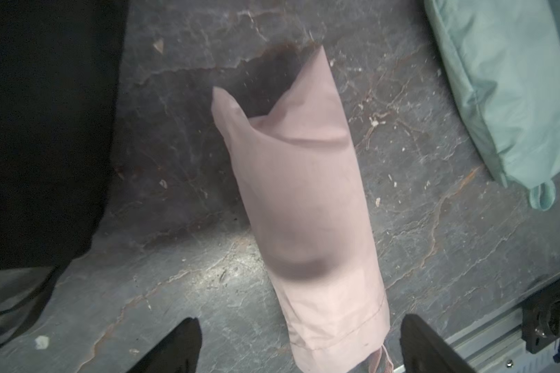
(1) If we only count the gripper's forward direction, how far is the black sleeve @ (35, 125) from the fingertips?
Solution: Approximately 0.027 m.
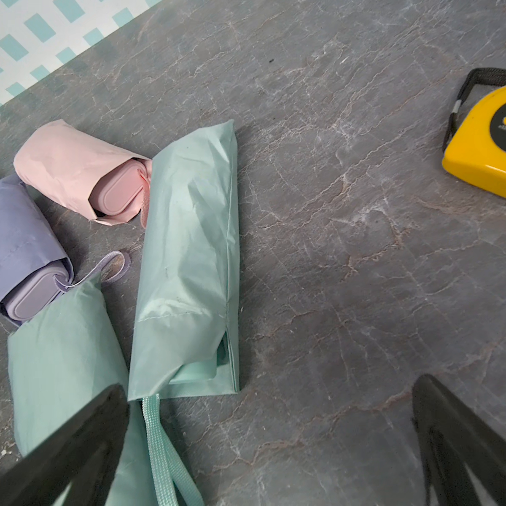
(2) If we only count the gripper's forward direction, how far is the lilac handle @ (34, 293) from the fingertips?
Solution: Approximately 0.135 m.
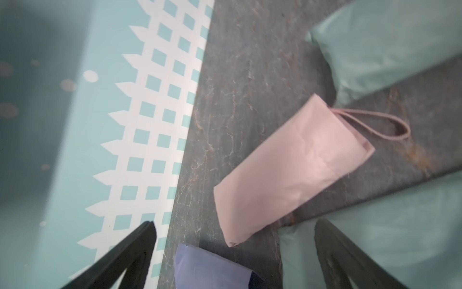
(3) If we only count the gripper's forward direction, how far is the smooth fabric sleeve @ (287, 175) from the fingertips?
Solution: Approximately 0.051 m.
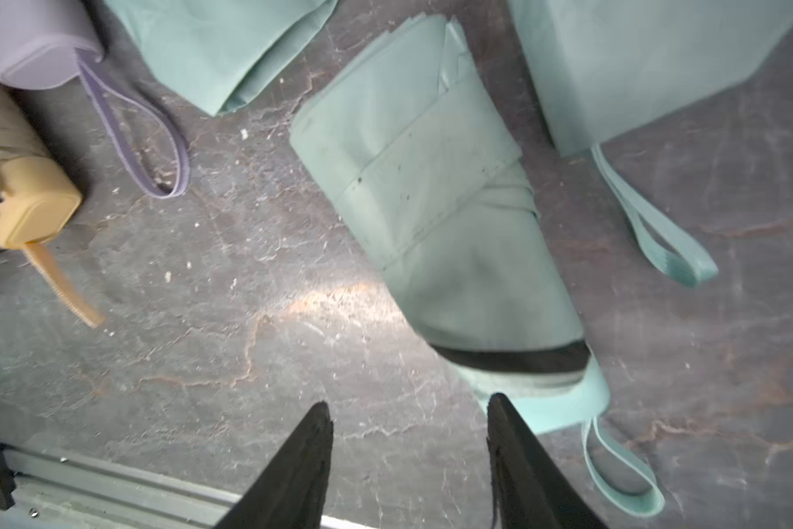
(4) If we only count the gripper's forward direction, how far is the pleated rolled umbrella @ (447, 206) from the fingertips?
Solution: Approximately 0.038 m.
